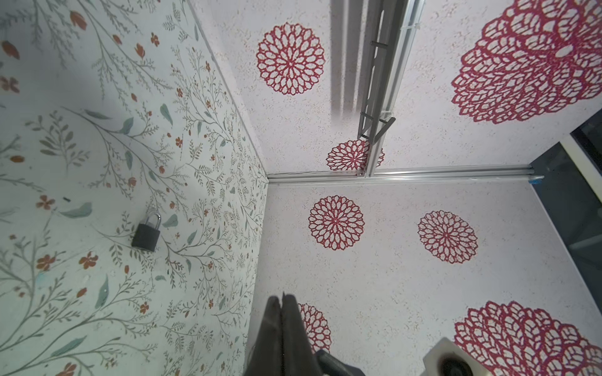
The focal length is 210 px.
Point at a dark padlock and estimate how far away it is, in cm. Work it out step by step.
Position in the image: (147, 234)
Edge pixels: (141, 248), (155, 211)
Apparent span = √((155 - 141)² + (248 - 211)²) = 40 px
Physical span ≈ 5.2 cm
Depth = focal length × physical span / apparent span = 210 × 5.2 / 40 = 27.3 cm
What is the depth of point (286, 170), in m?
0.897
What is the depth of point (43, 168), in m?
0.188
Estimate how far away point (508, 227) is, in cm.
68.4
